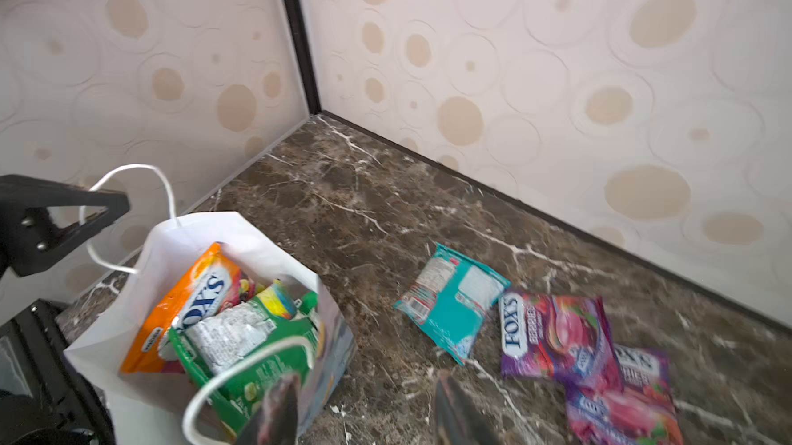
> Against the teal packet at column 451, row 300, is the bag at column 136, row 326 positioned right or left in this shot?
left
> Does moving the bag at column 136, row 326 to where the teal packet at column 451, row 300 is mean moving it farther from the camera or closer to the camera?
farther
